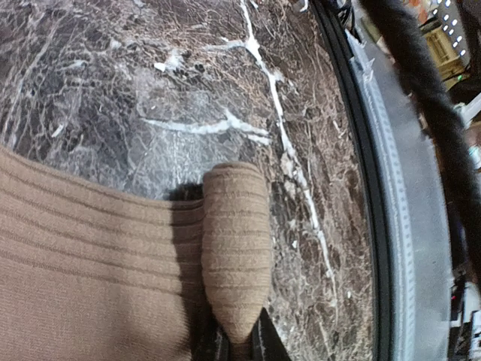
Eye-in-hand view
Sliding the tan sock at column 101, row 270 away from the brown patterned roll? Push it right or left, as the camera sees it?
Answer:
left
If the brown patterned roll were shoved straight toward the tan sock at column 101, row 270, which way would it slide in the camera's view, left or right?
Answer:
left
